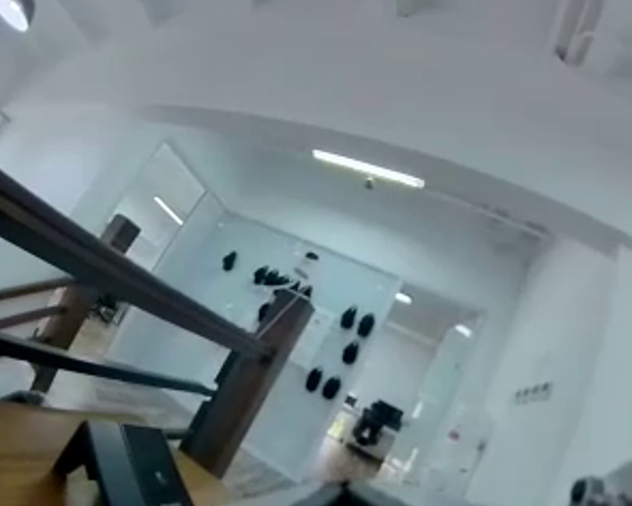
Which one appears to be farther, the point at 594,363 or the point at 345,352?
the point at 345,352

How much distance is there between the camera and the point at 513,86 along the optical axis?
176.7cm

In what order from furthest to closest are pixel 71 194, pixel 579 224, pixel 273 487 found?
pixel 71 194 → pixel 273 487 → pixel 579 224

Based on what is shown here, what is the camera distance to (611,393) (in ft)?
3.074

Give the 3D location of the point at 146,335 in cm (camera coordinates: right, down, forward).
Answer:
(-202.3, 91.0, 351.9)

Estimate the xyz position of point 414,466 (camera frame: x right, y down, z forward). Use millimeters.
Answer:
(1013, 2139, 2729)

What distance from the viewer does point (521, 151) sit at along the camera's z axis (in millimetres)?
1554

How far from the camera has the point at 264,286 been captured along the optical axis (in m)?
3.890

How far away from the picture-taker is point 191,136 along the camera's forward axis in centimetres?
376.8

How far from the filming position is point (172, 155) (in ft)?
12.770

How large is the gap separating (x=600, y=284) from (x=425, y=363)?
2.775 meters

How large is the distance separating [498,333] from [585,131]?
2.205 metres

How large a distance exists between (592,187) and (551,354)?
99.1 centimetres

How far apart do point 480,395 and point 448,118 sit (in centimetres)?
254.9

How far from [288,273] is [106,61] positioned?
358.3cm

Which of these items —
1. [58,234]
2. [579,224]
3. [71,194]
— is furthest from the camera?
[71,194]

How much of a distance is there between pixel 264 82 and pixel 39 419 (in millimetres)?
2400

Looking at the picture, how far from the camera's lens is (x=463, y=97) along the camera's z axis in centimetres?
179.3

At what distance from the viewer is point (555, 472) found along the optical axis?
912 millimetres

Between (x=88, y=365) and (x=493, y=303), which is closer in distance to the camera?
(x=88, y=365)

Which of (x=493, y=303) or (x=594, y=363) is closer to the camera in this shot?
(x=594, y=363)

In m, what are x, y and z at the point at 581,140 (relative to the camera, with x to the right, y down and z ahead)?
(1.455, -0.704, 1.515)

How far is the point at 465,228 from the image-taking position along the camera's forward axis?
3.581 metres
